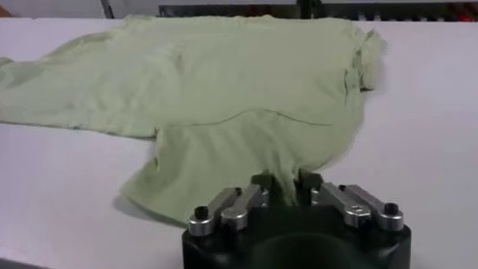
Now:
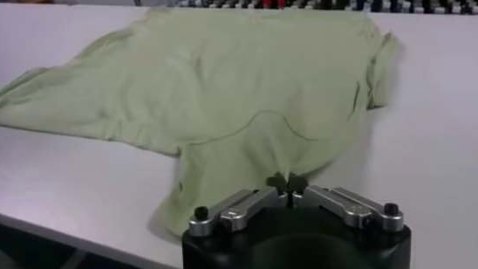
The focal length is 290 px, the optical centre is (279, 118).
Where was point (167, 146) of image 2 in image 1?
[142, 130]
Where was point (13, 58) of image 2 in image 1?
out of view
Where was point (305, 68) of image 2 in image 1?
[291, 61]
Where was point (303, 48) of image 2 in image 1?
[288, 45]
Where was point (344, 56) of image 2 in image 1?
[330, 50]
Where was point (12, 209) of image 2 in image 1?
out of view
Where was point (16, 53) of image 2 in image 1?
out of view
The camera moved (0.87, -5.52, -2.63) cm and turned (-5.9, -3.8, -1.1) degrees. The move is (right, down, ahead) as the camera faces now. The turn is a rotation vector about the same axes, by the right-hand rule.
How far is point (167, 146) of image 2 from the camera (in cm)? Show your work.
Match in image 1: (142, 130)
Lens distortion: small
Without the rotation = (142, 130) rotated by (5.9, 3.8, 1.1) degrees = (165, 98)
Disparity in y = 98 − 146 = -48 px
Pixels from centre = 98 − 118 = -20 px
Depth = (focal length × move down − pixels from centre × move ahead) / disparity = (290 × (-5.52) − (-20) × (-2.63)) / (-48) = (-1600.8 − 52.6) / (-48) = -1653.4 / (-48) = 34.4 cm
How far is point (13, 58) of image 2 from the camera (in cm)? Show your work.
Match in image 1: out of view, so can't triangulate
Estimated depth ≈ 58.0 cm
